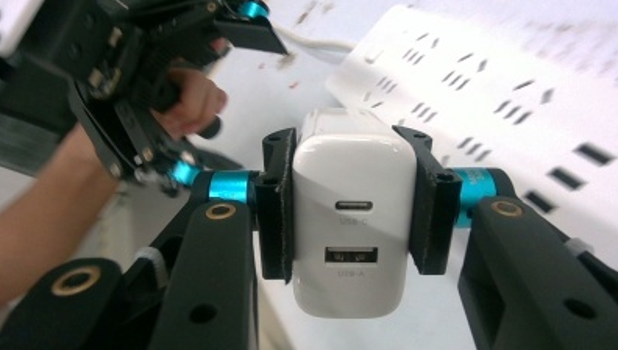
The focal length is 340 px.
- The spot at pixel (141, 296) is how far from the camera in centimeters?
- ~6.6cm
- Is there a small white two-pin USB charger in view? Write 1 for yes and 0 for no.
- 1
